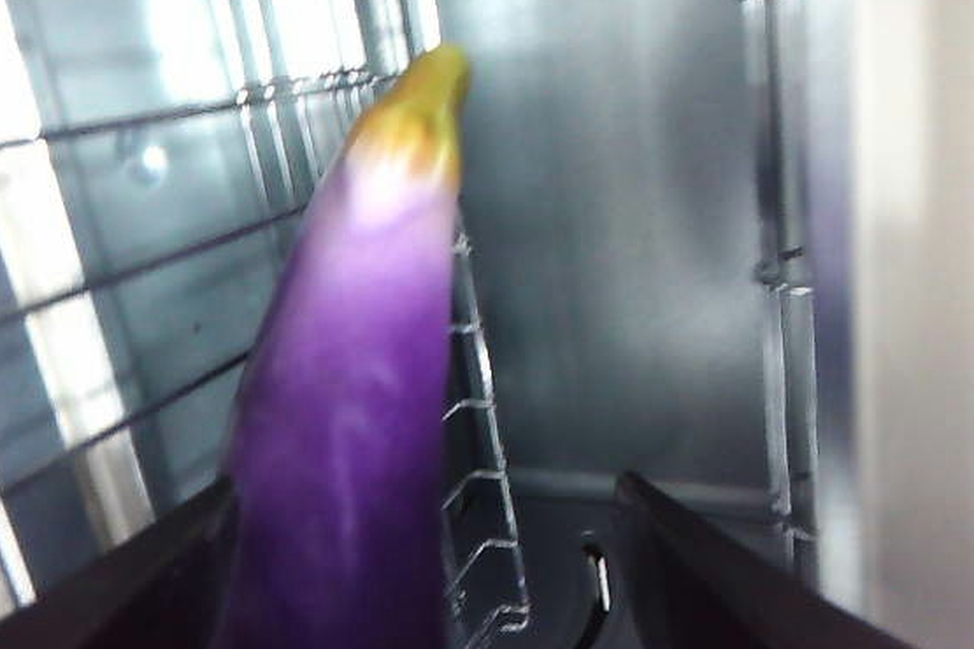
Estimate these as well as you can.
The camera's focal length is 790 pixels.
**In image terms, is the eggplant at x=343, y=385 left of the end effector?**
yes

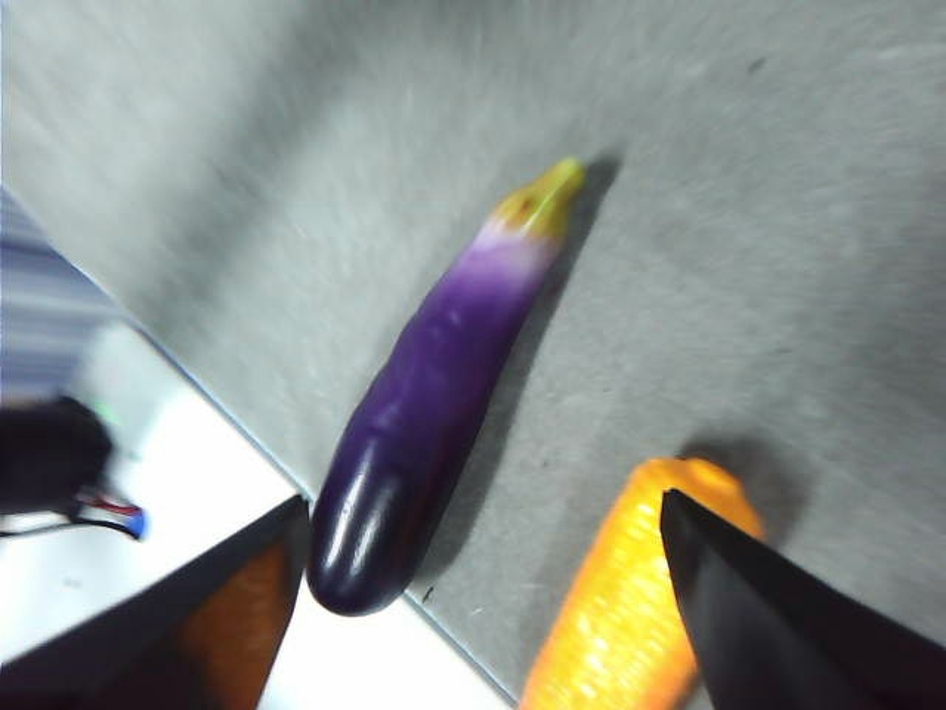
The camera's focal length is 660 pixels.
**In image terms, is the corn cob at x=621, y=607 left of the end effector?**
no

